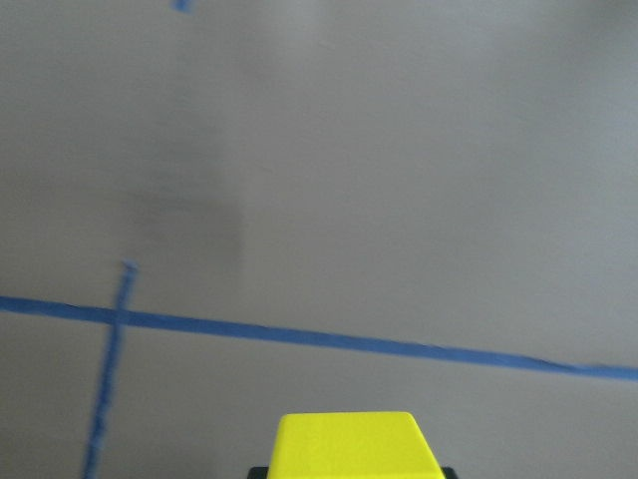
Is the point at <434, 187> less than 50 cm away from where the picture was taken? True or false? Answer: True
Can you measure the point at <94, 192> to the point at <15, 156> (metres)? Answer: 0.053 m
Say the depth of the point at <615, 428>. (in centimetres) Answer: 34.2 cm
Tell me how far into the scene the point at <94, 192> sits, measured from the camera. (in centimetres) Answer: 29.9 cm
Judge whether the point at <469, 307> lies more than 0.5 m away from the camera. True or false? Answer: False
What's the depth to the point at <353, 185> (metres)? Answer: 0.319 m
